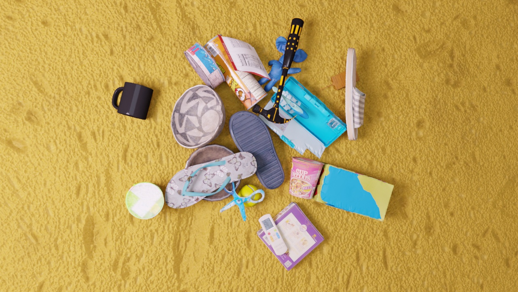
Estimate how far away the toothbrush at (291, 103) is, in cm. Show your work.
Opposite edges: (274, 86), (306, 118)
True span across the view ≈ 13.0 cm
Span in the image = √((306 − 274)² + (118 − 86)²) = 45 px
Focal length ≈ 370 px
Distance = focal length × true span / span in the image = 370 × 13.0 / 45 = 106.9 cm
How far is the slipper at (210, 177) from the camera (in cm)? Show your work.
Opposite edges: (165, 200), (254, 156)
True span across the view ≈ 26.7 cm
Span in the image = √((254 − 165)² + (200 − 156)²) = 99 px
Distance = focal length × true span / span in the image = 370 × 26.7 / 99 = 99.8 cm
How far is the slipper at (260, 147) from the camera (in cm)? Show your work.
Opposite edges: (236, 112), (282, 182)
True span across the view ≈ 24.6 cm
Span in the image = √((282 − 236)² + (182 − 112)²) = 84 px
Distance = focal length × true span / span in the image = 370 × 24.6 / 84 = 108.4 cm
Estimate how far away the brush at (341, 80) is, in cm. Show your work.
Opposite edges: (323, 88), (357, 72)
True span across the view ≈ 11.6 cm
Span in the image = √((357 − 323)² + (88 − 72)²) = 38 px
Distance = focal length × true span / span in the image = 370 × 11.6 / 38 = 112.9 cm
